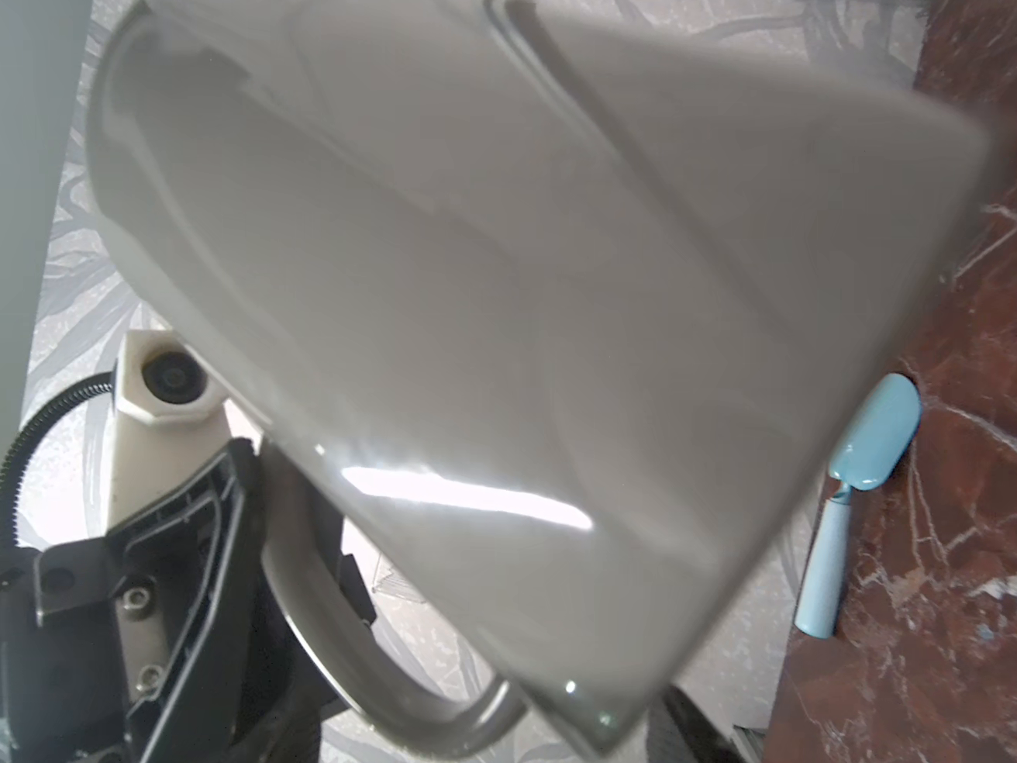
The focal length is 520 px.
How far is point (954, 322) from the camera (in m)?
0.357
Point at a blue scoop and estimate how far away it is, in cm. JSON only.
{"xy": [879, 433], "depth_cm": 39.2}
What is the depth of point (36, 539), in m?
0.689
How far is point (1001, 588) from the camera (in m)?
0.282
